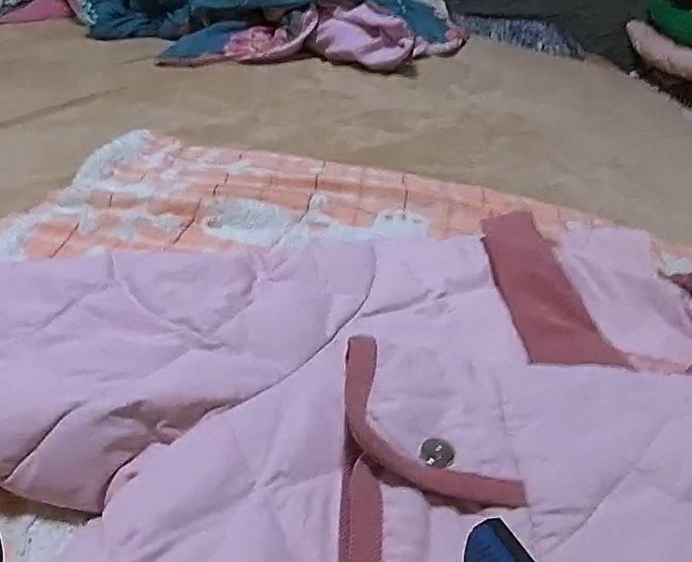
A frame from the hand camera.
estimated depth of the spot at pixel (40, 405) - 21.8 cm
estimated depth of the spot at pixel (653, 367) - 33.5 cm
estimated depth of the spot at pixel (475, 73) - 107.6 cm
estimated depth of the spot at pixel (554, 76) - 123.3 cm
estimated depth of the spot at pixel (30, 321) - 27.3 cm
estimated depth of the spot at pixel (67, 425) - 21.4 cm
